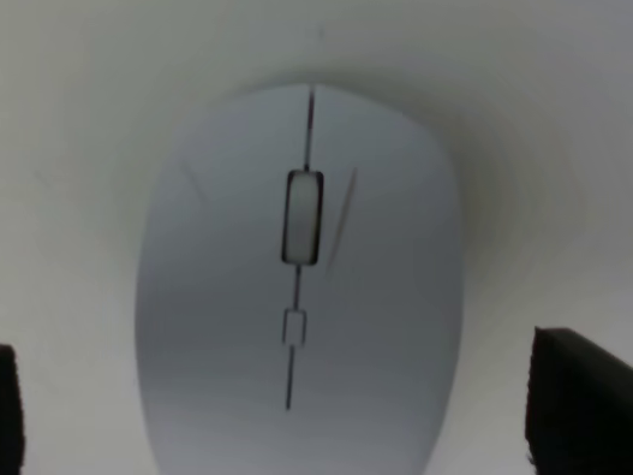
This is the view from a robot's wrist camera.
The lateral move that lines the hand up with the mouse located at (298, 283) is 6 mm right.
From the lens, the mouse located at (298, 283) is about 129 mm away.
